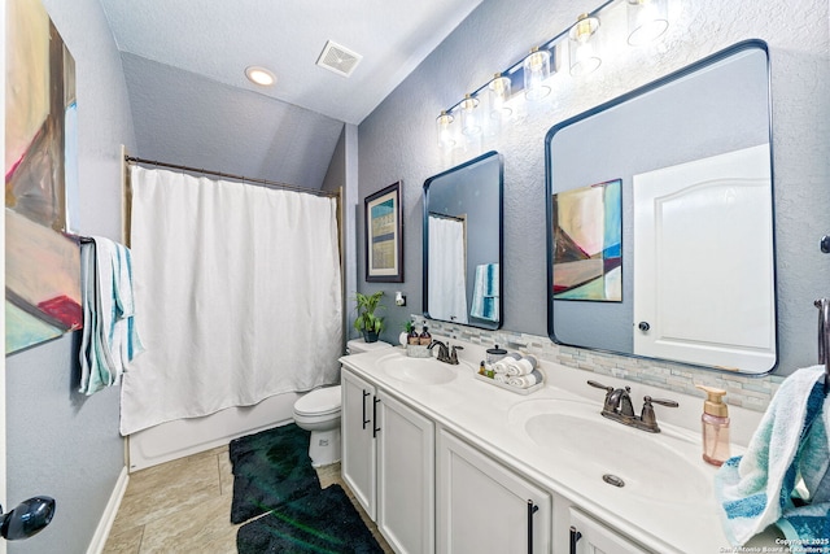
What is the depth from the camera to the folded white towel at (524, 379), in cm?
113.0
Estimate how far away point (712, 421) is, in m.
0.719
